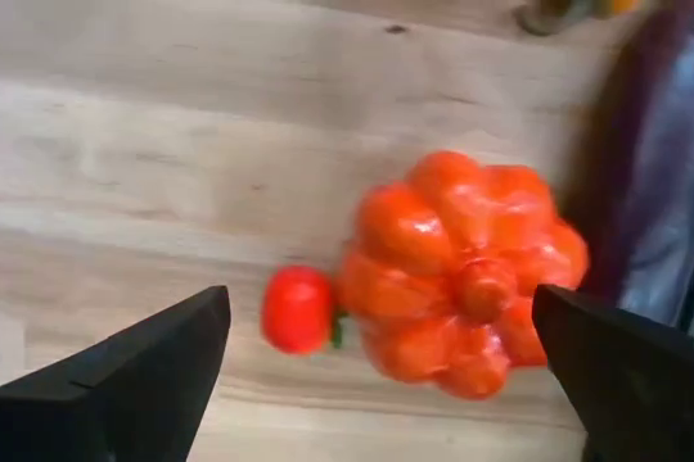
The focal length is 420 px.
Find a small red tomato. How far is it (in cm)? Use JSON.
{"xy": [298, 308], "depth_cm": 16.3}
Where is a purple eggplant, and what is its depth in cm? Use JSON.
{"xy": [670, 167], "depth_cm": 14.6}
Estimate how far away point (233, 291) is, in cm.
17.4
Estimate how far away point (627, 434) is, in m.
0.077
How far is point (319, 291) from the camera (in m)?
0.166
